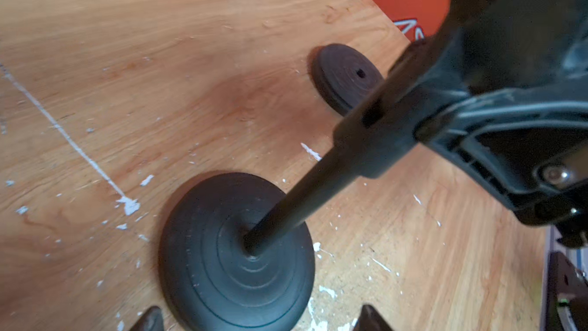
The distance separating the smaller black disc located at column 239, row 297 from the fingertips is 10 cm.
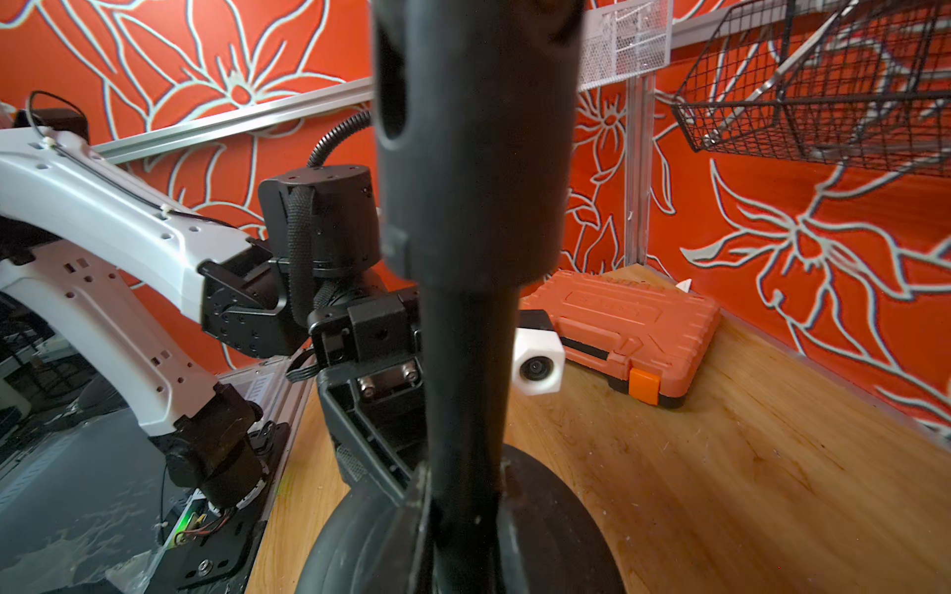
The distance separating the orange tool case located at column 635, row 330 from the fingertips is 45 cm.
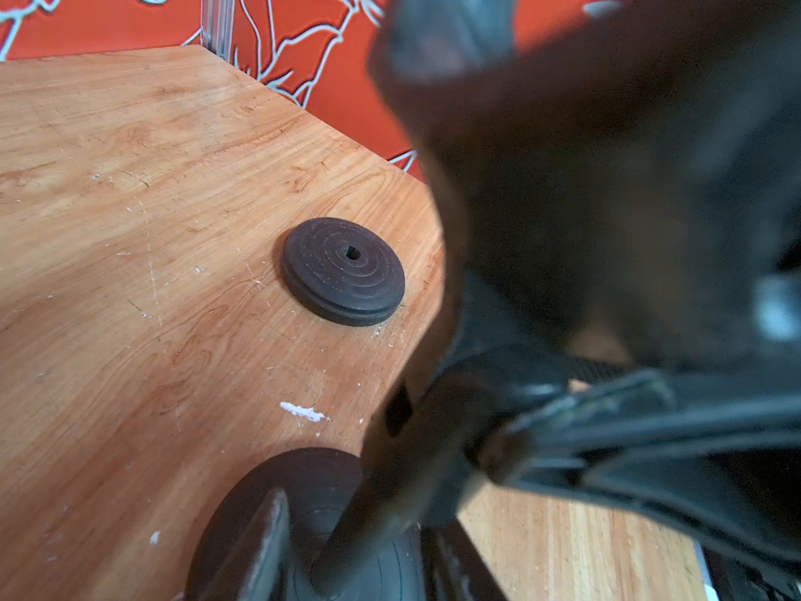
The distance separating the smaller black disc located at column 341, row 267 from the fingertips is 21 cm.
